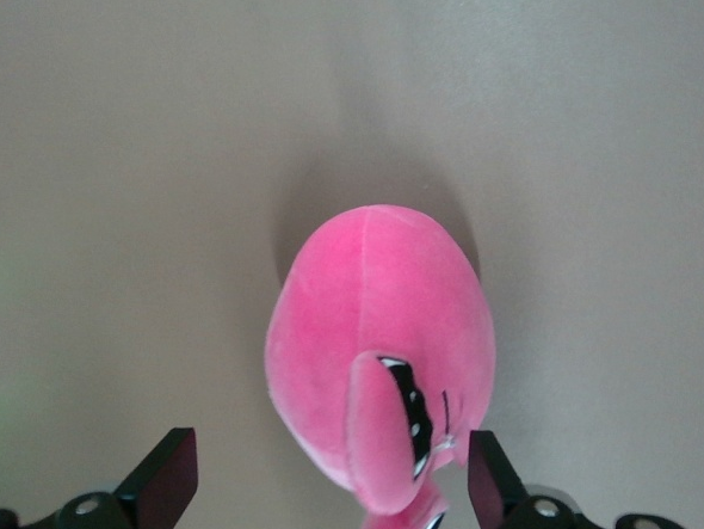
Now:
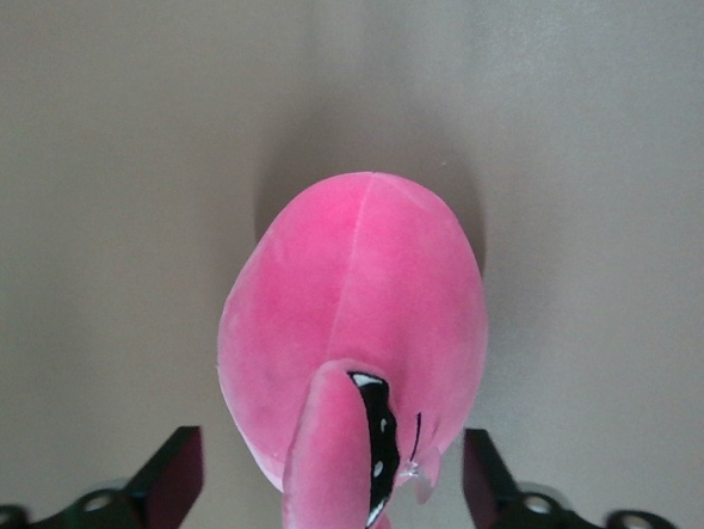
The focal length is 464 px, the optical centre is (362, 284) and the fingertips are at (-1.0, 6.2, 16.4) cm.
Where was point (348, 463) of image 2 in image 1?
[390, 421]
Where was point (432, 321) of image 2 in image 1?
[439, 314]
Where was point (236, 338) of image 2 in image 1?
[283, 361]
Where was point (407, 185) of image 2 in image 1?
[398, 210]
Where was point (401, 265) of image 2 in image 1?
[405, 274]
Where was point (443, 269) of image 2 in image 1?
[440, 271]
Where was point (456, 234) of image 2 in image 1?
[446, 242]
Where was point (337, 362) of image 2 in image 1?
[367, 352]
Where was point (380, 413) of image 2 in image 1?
[408, 387]
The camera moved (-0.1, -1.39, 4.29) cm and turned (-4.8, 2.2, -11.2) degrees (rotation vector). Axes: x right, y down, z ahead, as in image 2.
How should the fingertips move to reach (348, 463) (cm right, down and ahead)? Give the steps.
Same point in image 1: (390, 421)
Lens distortion: small
With the camera's turn undone = (390, 421) rotated by (4.8, -2.2, 11.2) degrees = (349, 381)
Shift in y = 381 − 463 = -82 px
Pixels from centre = 381 − 284 = 97 px
Depth = (focal length × move down − pixels from centre × move ahead) ÷ shift = (464 × (-1.39) − 97 × 4.29) ÷ (-82) = (-644.96 − 416.13) ÷ (-82) = -1061.09 ÷ (-82) = 12.9 cm
Right of the camera = (x − centre x) × depth ÷ focal length = (348 − 362) × 12.9 ÷ 464 = -0.4 cm
Down from the camera = (y − centre y) × depth ÷ focal length = (463 − 284) × 12.9 ÷ 464 = 5.0 cm
Offset = (right, down, depth) − fingertips = (-0.4, 5.0, 12.9) − (-1.0, 6.2, 16.4) = (0.6, -1.2, -3.5) cm
If I closed now, would that point be between the fingertips? maybe
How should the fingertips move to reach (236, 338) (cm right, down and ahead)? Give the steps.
Same point in image 1: (283, 361)
Lens distortion: small
With the camera's turn undone = (283, 361) rotated by (4.8, -2.2, 11.2) degrees = (256, 304)
Shift in y = 304 − 338 = -34 px
Pixels from centre = 304 − 284 = 20 px
Depth = (focal length × move down − pixels from centre × move ahead) ÷ shift = (464 × (-1.39) − 20 × 4.29) ÷ (-34) = (-644.96 − 85.8) ÷ (-34) = -730.76 ÷ (-34) = 21.5 cm
Right of the camera = (x − centre x) × depth ÷ focal length = (236 − 362) × 21.5 ÷ 464 = -5.8 cm
Down from the camera = (y − centre y) × depth ÷ focal length = (338 − 284) × 21.5 ÷ 464 = 2.5 cm
Offset = (right, down, depth) − fingertips = (-5.8, 2.5, 21.5) − (-1.0, 6.2, 16.4) = (-4.8, -3.7, 5.1) cm
If I closed now, would that point be between the fingertips? no
